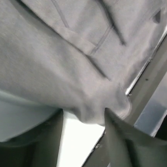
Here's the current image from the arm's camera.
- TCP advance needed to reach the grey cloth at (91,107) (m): 0.013
